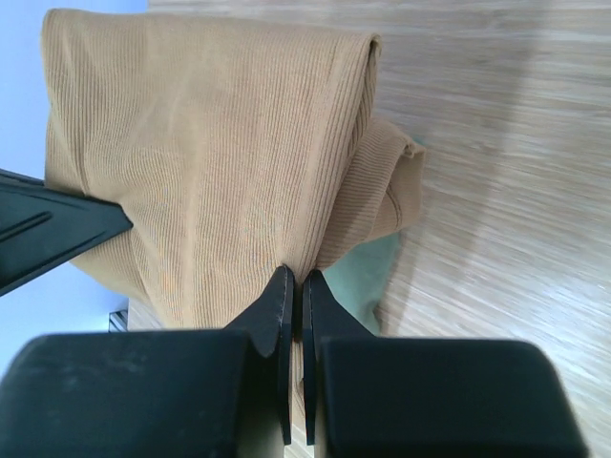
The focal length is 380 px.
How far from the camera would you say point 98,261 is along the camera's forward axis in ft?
0.663

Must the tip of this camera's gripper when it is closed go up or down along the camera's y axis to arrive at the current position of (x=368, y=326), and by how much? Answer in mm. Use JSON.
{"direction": "down", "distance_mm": 68}

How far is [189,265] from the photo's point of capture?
0.172 m

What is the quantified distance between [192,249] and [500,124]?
0.213 meters

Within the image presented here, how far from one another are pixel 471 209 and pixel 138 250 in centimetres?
21.9

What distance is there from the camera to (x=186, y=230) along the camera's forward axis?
0.563ft

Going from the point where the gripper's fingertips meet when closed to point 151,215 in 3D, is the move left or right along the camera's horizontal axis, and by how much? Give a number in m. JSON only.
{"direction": "left", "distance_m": 0.073}

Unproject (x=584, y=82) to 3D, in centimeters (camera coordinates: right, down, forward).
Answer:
(16.3, -8.6, 21.7)

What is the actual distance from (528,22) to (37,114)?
0.603 m

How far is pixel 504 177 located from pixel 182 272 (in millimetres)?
213

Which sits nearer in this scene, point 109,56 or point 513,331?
point 109,56

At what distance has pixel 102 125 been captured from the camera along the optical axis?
0.177 meters

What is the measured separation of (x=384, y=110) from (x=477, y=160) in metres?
0.086

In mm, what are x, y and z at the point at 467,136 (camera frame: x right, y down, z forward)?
(113, -65, 263)

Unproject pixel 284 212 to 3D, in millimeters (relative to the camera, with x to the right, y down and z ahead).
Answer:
(-8, -6, 135)

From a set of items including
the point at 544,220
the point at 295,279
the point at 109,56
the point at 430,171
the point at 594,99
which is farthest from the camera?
the point at 430,171

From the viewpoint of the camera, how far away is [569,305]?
9.20 inches

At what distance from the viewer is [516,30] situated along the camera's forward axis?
0.236 metres

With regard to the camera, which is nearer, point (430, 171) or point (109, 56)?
point (109, 56)

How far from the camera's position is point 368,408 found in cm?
3.0

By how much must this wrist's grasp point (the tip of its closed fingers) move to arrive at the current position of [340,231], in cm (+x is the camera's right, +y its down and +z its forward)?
(1.5, -1.7, -1.0)

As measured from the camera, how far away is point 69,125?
0.575ft

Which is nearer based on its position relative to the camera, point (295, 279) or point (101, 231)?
point (295, 279)

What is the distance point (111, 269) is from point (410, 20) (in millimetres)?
270

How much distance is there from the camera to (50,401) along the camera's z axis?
1.20 inches

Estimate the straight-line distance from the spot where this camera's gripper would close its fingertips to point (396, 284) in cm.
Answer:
18.4

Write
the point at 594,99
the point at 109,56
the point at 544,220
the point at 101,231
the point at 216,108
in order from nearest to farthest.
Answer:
the point at 216,108 < the point at 109,56 < the point at 101,231 < the point at 594,99 < the point at 544,220
